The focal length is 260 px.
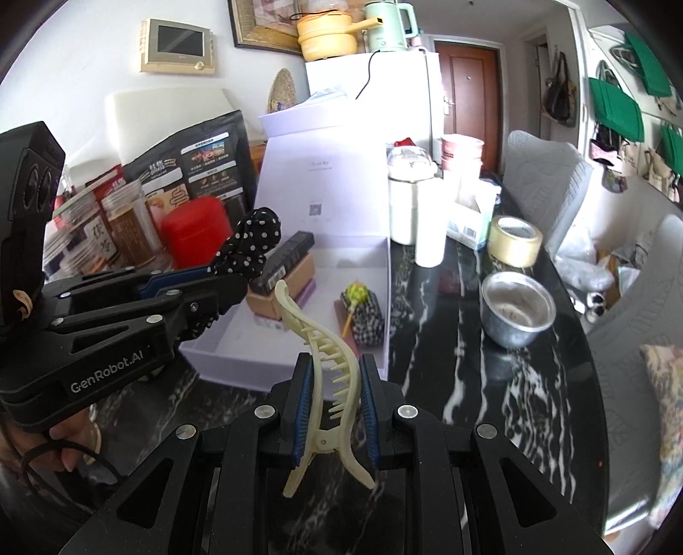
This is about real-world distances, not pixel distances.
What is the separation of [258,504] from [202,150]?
0.469m

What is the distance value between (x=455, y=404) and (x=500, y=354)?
89 mm

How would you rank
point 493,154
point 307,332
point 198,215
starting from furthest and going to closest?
point 493,154 → point 198,215 → point 307,332

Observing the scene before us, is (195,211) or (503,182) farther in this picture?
(503,182)

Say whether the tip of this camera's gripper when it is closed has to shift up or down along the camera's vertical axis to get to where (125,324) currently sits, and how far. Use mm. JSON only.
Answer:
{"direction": "up", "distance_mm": 24}

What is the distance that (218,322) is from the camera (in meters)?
0.329

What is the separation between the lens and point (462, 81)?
2372 millimetres

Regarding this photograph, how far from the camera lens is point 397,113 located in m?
0.792

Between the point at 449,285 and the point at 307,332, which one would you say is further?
the point at 449,285

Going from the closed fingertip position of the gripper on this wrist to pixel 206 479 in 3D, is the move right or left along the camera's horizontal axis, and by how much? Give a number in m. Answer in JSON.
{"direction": "left", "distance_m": 0.041}

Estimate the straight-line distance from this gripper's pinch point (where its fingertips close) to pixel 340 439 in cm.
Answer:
3.9

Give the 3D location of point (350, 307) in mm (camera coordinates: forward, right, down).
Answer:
(311, 17, 19)

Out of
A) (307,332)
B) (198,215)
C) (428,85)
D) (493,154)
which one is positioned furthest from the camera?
(493,154)

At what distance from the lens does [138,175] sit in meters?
0.330

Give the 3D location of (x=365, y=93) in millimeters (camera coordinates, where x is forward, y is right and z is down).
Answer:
(762, 110, -730)

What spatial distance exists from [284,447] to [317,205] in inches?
14.72

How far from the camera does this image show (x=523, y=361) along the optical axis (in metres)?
0.243

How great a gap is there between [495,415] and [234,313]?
36.0cm

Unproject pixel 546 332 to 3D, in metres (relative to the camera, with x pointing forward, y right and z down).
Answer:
(0.265, 0.280, 0.054)

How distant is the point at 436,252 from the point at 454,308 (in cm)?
10.4

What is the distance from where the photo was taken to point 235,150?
0.369 m

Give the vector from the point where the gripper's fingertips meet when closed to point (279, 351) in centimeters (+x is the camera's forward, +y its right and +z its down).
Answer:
(17.6, -6.8, 3.6)

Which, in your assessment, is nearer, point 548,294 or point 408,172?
point 548,294

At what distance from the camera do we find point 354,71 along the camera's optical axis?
0.714 m

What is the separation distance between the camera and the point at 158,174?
0.346 meters

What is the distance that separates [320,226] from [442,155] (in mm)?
287

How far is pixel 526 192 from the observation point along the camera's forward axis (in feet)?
1.832
